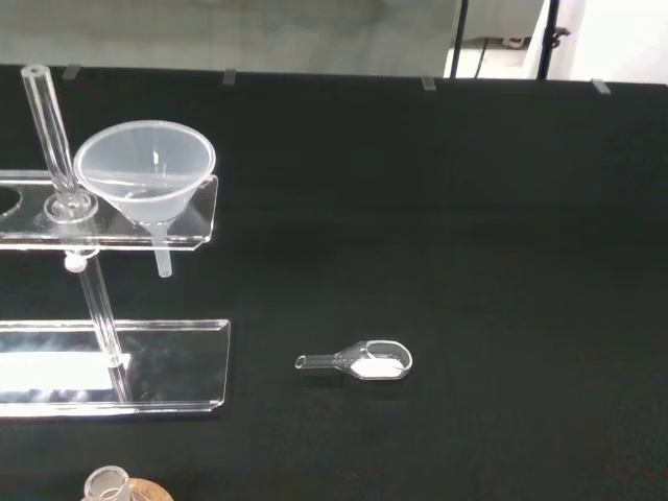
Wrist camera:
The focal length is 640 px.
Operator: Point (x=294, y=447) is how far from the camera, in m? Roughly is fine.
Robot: about 0.53 m
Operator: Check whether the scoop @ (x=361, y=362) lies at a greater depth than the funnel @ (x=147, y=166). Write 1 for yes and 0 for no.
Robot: 1
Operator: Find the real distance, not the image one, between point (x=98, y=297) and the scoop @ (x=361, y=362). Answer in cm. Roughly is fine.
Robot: about 23 cm
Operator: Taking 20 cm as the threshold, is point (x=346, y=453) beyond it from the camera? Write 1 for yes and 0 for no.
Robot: 1
